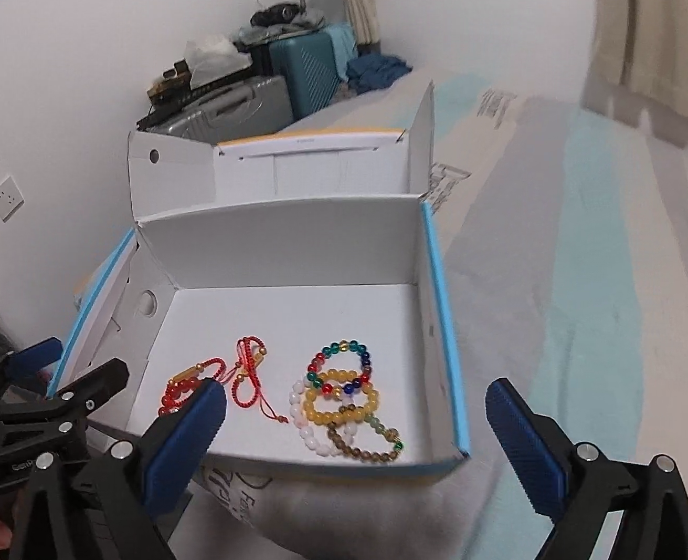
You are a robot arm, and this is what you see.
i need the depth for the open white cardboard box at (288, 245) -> 34.9 cm
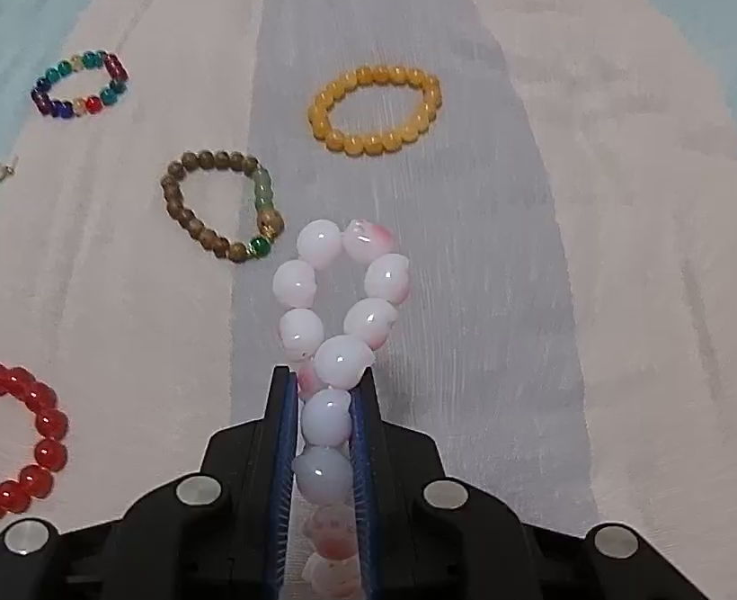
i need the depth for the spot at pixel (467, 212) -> 25.3 cm
